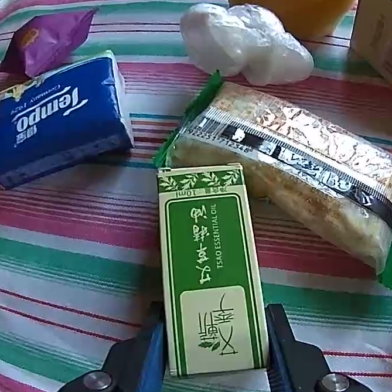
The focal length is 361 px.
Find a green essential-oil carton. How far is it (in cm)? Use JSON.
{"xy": [211, 265], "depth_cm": 11.1}
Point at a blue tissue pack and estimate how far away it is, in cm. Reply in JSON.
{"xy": [58, 125], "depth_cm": 14.8}
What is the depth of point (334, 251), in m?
0.14
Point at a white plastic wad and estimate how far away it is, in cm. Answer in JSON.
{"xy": [246, 43], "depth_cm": 14.6}
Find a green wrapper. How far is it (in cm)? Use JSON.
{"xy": [299, 172], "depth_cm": 13.1}
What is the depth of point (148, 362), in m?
0.09
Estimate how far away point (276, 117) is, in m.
0.14
